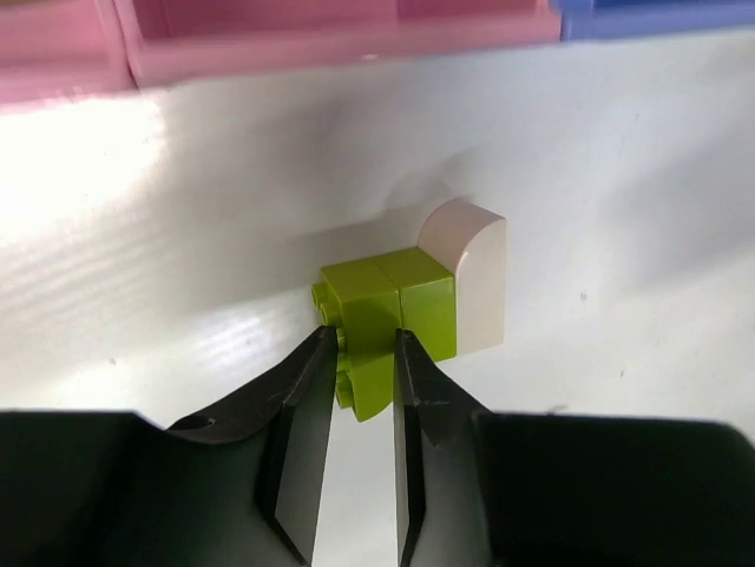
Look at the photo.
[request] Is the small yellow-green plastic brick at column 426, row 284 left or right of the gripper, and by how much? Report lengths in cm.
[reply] Roughly 2.1 centimeters right.
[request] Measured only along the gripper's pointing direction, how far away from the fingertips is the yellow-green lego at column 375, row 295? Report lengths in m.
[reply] Around 0.007 meters forward.
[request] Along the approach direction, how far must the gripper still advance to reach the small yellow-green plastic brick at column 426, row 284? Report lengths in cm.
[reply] Something like 1.2 centimeters.
